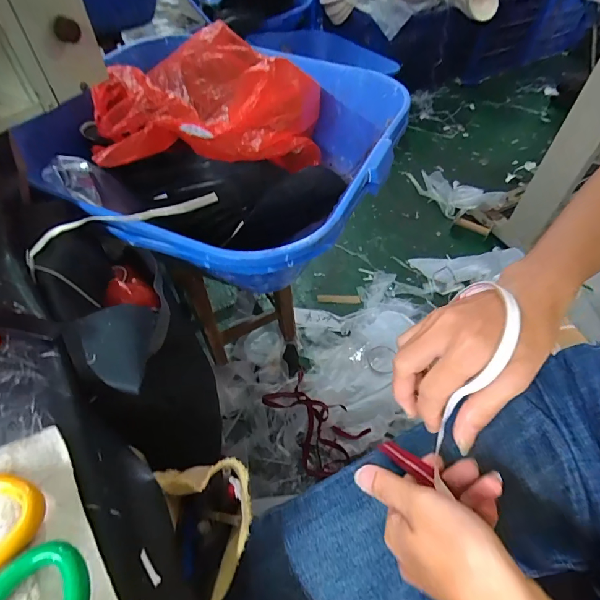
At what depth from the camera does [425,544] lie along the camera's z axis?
205mm

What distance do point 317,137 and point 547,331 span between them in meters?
0.634

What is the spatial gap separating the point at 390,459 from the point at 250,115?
1.510 feet

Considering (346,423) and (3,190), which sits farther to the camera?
(346,423)

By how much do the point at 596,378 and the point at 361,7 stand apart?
1858 millimetres

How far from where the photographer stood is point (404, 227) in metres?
1.345

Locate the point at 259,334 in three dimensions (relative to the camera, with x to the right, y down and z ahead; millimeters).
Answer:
(-110, 93, 1015)

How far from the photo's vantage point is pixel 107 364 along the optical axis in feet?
0.896

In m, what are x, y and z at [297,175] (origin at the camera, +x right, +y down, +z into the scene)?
(-0.003, -0.192, 0.578)

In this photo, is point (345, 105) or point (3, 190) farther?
point (345, 105)

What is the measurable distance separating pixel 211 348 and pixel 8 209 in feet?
1.778

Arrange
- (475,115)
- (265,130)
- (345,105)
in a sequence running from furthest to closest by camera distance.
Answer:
(475,115), (345,105), (265,130)

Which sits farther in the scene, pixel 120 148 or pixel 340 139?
pixel 340 139

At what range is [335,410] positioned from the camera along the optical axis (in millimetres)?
889

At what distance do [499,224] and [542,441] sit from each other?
114.0 centimetres

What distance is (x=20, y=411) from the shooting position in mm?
225

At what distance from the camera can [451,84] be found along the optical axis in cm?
193.7

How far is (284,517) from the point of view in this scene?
0.953ft

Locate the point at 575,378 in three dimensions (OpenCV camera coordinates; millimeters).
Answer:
(250, 72, 340)

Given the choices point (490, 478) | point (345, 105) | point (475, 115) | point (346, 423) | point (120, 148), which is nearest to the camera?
point (490, 478)

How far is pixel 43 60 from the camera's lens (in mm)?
451

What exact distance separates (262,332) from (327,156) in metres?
0.488

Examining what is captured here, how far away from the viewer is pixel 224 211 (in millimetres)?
561
